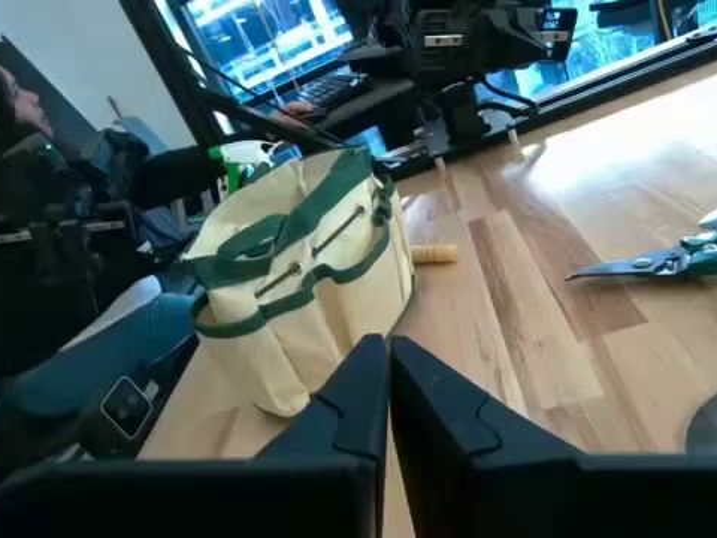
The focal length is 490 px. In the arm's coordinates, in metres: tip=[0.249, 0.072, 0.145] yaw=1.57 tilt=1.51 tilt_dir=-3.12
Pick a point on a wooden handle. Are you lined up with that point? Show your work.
Wooden handle: at (429, 253)
Spot straight below the gripper: below the picture
Error right in the picture ≈ 0.012 m
Error up in the picture ≈ 0.354 m
Picture right, in the arm's axes = (cos(yaw), sin(yaw)) = (cos(1.57), sin(1.57)) = (0.001, 1.000)
Picture up, in the arm's axes = (-sin(yaw), cos(yaw)) = (-1.000, 0.001)
Move = error right × picture right + error up × picture up = 0.012 × (0.001, 1.000) + 0.354 × (-1.000, 0.001) = (-0.354, 0.012) m
New position = tip + move = (0.249, 0.072) + (-0.354, 0.012) = (-0.105, 0.084) m
Length of the move = √((-0.354)² + 0.012²) = 0.354 m
Lined up (within 0.02 m)? 0.354 ≥ 0.02, so no
